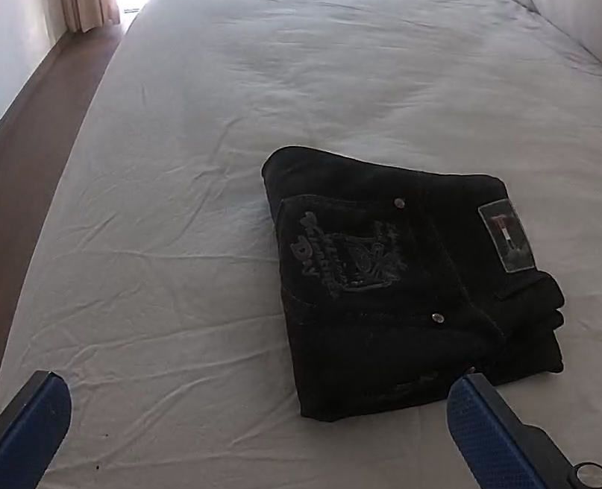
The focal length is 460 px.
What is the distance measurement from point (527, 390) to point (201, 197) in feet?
1.231

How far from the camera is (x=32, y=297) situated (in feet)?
1.225

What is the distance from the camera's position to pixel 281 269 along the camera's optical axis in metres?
0.370

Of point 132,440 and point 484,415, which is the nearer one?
point 484,415

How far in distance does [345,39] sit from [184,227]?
23.32 inches

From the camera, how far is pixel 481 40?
96.4 centimetres

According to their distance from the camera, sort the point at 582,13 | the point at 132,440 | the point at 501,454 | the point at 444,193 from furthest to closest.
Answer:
the point at 582,13 → the point at 444,193 → the point at 132,440 → the point at 501,454

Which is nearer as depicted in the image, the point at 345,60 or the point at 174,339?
the point at 174,339

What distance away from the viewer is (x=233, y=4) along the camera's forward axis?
95.1 cm

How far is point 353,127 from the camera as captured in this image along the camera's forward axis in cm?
60.5

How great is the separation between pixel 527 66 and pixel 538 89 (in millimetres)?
116

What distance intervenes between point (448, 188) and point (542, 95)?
21.27 inches

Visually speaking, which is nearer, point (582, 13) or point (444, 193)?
point (444, 193)

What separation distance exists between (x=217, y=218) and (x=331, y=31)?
592 millimetres

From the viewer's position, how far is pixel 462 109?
686 millimetres

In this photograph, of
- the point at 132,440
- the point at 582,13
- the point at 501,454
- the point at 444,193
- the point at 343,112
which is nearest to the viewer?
the point at 501,454

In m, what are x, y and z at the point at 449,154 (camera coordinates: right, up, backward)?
(0.202, 0.121, -0.589)

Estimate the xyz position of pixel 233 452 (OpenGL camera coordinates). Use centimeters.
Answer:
(-4.7, -14.9, -30.3)

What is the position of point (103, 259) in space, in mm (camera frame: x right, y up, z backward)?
(-189, -14, -410)

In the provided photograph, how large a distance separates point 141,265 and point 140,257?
0.010 metres

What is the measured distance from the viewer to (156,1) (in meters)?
0.957

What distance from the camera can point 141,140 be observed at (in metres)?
0.544

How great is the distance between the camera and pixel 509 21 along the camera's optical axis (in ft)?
3.768
